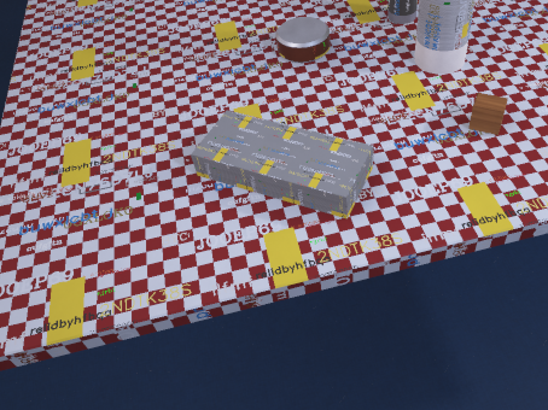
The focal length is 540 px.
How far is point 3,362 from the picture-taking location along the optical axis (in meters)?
0.58

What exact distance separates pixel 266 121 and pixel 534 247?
100.8cm

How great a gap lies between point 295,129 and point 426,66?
0.821ft

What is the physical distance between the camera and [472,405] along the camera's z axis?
116.0 centimetres

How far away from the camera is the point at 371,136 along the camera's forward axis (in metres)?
0.72

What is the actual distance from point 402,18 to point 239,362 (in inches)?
33.52

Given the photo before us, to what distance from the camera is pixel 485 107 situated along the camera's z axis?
66.9cm

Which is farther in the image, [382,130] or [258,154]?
[382,130]

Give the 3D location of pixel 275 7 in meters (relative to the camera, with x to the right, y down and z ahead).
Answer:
(0.003, -0.352, 0.964)

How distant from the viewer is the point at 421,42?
0.77 m

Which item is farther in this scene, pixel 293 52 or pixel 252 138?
pixel 293 52

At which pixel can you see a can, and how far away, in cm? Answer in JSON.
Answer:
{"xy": [303, 39], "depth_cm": 82.6}

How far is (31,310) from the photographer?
1.988ft

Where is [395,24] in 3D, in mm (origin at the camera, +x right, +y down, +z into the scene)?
(202, -301, 888)

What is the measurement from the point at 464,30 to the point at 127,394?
106.0 centimetres

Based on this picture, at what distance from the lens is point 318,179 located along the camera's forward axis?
0.63 meters

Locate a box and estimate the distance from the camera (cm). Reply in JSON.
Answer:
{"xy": [285, 162], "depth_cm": 65.1}

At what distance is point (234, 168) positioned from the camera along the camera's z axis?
0.66 meters

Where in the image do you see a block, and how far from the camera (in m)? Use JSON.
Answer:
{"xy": [488, 113], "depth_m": 0.674}
